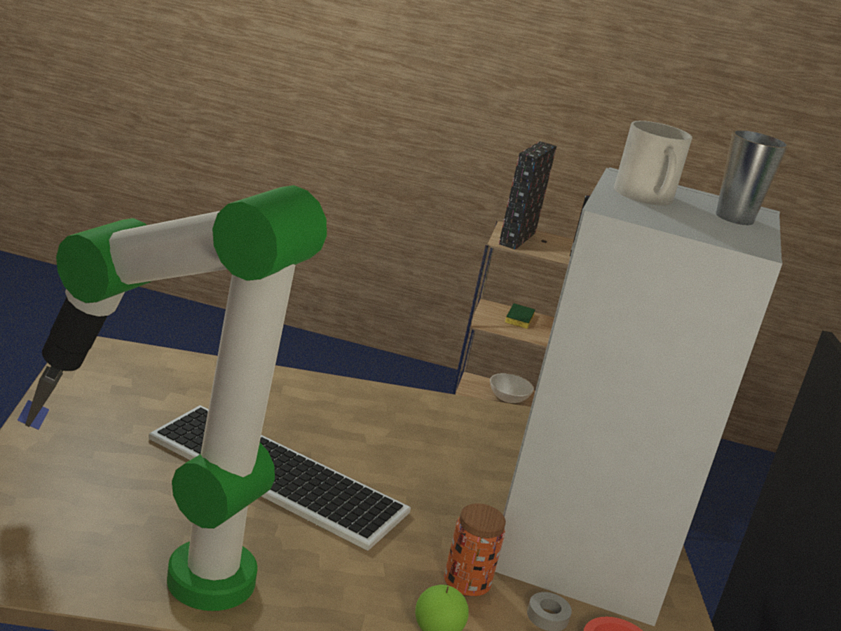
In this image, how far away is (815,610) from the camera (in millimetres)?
1889

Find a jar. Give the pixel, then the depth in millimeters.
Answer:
(475, 550), 1506 millimeters

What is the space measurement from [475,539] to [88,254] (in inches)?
25.87

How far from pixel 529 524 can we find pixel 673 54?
8.032ft

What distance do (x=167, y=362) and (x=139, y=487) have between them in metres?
0.407

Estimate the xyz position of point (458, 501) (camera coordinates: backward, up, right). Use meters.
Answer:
(-1.762, -0.310, 0.064)

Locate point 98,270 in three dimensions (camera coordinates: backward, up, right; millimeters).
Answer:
(-1357, 58, -413)

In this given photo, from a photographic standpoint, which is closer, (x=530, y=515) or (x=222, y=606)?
(x=222, y=606)

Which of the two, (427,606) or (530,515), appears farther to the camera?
(530,515)

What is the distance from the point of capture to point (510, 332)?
3.267 meters

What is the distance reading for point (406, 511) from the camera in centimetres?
168.8

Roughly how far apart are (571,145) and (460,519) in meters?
2.473

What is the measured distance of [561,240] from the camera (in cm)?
329.0

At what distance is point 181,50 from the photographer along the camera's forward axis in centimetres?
393.2

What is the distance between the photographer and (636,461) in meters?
1.476

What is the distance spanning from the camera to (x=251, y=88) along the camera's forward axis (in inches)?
154.84

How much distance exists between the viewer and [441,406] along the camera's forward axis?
204.1 centimetres

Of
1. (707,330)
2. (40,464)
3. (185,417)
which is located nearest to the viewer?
(707,330)
